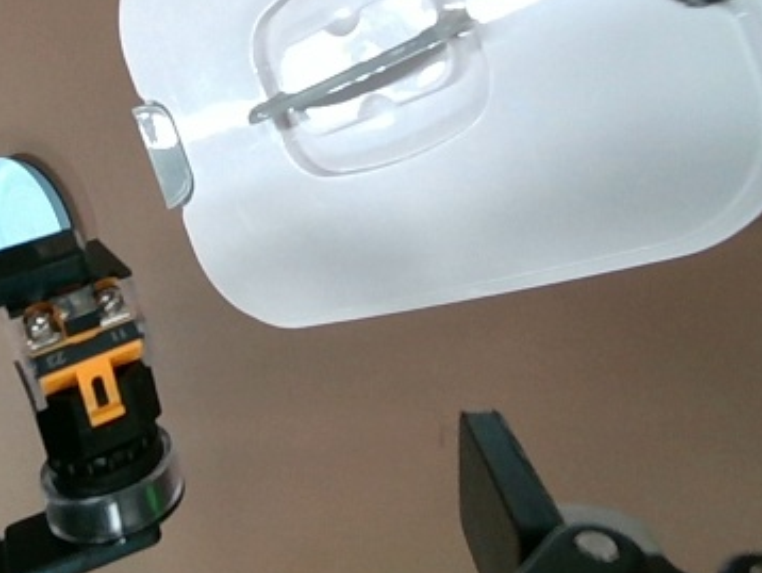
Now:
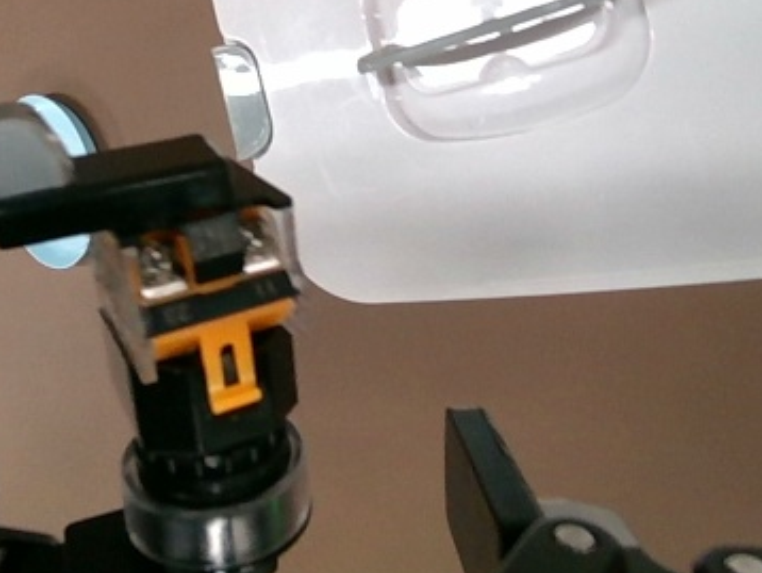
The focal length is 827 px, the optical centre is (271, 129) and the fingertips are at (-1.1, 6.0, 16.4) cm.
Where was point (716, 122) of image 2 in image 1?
[551, 138]
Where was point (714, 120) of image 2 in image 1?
[550, 136]
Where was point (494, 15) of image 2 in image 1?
[361, 59]
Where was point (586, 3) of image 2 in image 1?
[434, 42]
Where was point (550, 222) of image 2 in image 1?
[432, 239]
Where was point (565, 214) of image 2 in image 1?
[443, 231]
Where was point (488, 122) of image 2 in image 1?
[371, 155]
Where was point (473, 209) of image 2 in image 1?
[369, 234]
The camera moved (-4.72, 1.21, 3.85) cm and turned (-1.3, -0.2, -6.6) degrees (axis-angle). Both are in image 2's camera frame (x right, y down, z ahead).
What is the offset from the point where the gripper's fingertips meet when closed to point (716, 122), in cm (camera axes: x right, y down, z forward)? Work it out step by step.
In image 1: (551, 138)
Lens distortion: small
With the camera's turn undone = (551, 138) rotated by (1.3, 0.2, 6.6) degrees = (552, 152)
Disparity in x = 552 - 716 = -164 px
Pixels from centre = 552 - 271 = 281 px
Depth = (focal length * move right - pixels from centre * move ahead) / disparity = (827 * (-4.72) - 281 * 3.85) / (-164) = (-3903.44 - 1081.85) / (-164) = -4985.29 / (-164) = 30.4 cm
Right of the camera ~ 16.5 cm
Down from the camera ~ -0.2 cm
From the fingertips = (right, down, depth) - fingertips = (16.5, -0.2, 30.4) - (-1.1, 6.0, 16.4) = (17.6, -6.2, 14.0) cm
Between the fingers? no
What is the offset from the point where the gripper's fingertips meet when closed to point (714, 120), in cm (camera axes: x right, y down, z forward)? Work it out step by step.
In image 1: (550, 136)
Lens distortion: small
With the camera's turn undone = (550, 136) rotated by (1.3, 0.2, 6.6) degrees = (552, 149)
Disparity in x = 552 - 714 = -162 px
Pixels from centre = 552 - 271 = 281 px
Depth = (focal length * move right - pixels from centre * move ahead) / disparity = (827 * (-4.72) - 281 * 3.85) / (-162) = (-3903.44 - 1081.85) / (-162) = -4985.29 / (-162) = 30.8 cm
Right of the camera ~ 16.7 cm
Down from the camera ~ -0.3 cm
From the fingertips = (right, down, depth) - fingertips = (16.7, -0.3, 30.8) - (-1.1, 6.0, 16.4) = (17.8, -6.3, 14.4) cm
Between the fingers? no
